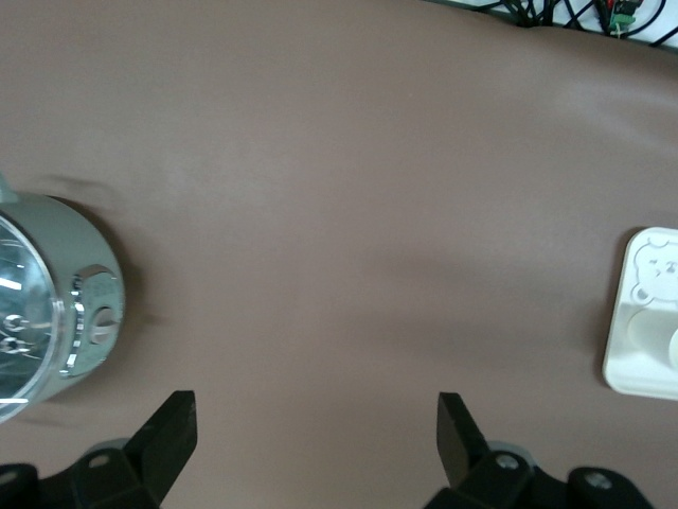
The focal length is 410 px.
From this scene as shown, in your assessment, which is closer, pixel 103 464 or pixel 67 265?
pixel 103 464

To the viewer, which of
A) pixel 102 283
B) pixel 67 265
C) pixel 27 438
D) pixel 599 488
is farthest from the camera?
pixel 27 438

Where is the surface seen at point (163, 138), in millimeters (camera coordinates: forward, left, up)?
(510, 223, 151)

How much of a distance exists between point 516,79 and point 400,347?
14.65 inches

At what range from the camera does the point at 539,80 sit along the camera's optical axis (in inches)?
20.28

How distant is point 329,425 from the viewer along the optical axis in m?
0.55

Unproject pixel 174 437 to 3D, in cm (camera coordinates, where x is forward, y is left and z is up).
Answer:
(13.3, 5.5, -5.8)

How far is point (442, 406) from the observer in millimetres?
142

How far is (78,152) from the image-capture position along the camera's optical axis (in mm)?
509

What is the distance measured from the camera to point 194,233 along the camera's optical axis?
0.52 m

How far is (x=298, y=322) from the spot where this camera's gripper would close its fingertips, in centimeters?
37.3

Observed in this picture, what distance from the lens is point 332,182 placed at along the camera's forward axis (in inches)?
20.46

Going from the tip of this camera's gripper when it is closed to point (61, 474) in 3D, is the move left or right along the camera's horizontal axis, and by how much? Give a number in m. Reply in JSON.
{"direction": "left", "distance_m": 0.064}

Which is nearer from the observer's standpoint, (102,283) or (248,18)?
(102,283)

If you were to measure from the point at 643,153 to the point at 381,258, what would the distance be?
36.4 centimetres

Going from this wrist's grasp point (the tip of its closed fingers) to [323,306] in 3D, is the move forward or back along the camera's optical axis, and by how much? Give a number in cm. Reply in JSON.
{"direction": "forward", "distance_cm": 36.8}

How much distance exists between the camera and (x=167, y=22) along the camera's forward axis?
499 millimetres

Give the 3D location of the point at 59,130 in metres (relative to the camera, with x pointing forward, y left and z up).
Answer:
(0.506, 0.352, 0.159)

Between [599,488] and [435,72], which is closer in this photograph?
[599,488]

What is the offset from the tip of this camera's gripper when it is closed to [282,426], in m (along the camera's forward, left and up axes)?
(0.380, 0.069, -0.161)

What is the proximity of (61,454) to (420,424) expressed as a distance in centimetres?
47.8

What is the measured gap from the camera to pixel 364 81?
0.51 meters

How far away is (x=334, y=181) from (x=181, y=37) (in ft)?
0.84

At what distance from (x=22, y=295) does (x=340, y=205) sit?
1.244 feet

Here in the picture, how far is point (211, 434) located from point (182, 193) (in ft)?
1.04

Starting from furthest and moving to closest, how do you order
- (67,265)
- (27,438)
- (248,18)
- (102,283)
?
(27,438)
(248,18)
(102,283)
(67,265)

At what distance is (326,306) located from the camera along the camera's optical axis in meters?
0.53
